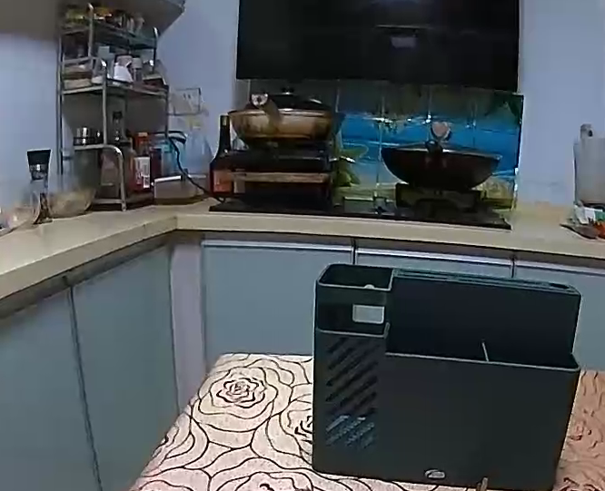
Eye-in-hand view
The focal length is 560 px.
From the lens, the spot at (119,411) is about 42.9 in away.
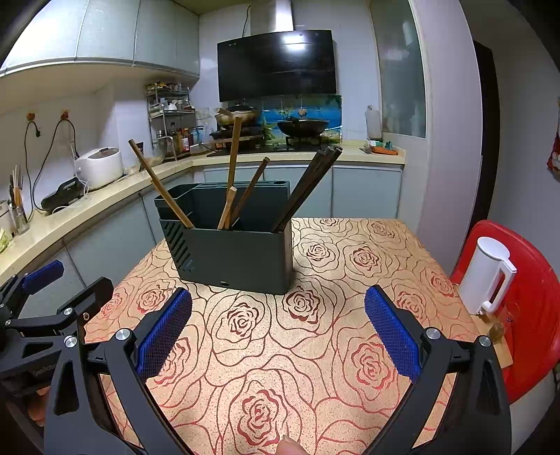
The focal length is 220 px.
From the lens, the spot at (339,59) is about 45.9 in away.
